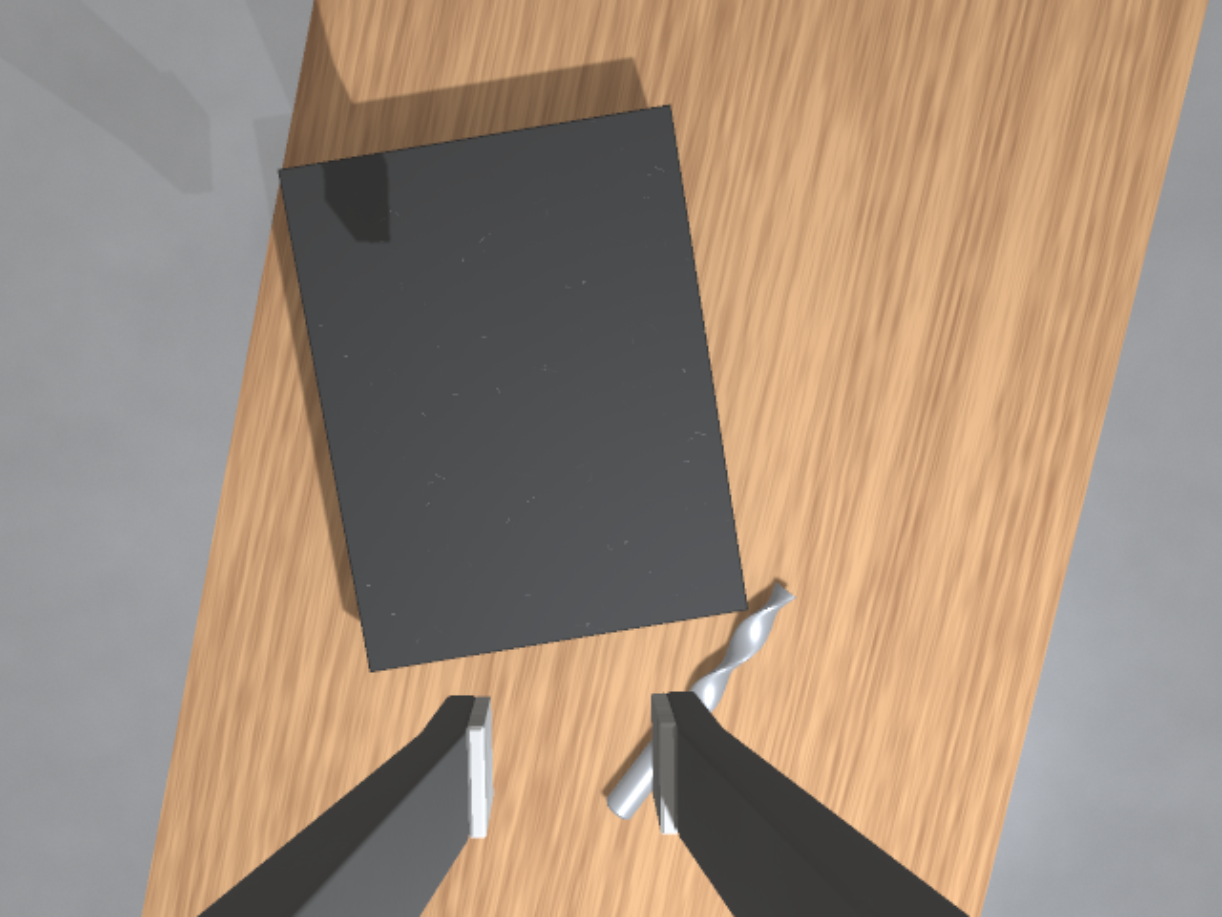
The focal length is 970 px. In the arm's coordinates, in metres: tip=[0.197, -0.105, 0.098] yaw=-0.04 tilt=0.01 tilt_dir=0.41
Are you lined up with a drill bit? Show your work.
Drill bit: at (709, 692)
Going straight down, the gripper lands at: (561, 549)
Gap right in the picture ~ 0.058 m
Gap up in the picture ~ -0.064 m
Picture right, in the arm's axes = (cos(yaw), sin(yaw)) = (cos(-0.04), sin(-0.04)) = (0.999, -0.040)
Picture up, in the arm's axes = (-sin(yaw), cos(yaw)) = (0.040, 0.999)
Move = gap right * picture right + gap up * picture up = 0.058 * (0.999, -0.040) + (-0.064) * (0.040, 0.999) = (0.055, -0.066) m
New position = tip + move = (0.197, -0.105) + (0.055, -0.066) = (0.252, -0.171) m
Length of the move = sqrt(0.055**2 + (-0.066)**2) = 0.086 m
Lined up (within 0.02 m)? 0.086 >= 0.02, so no
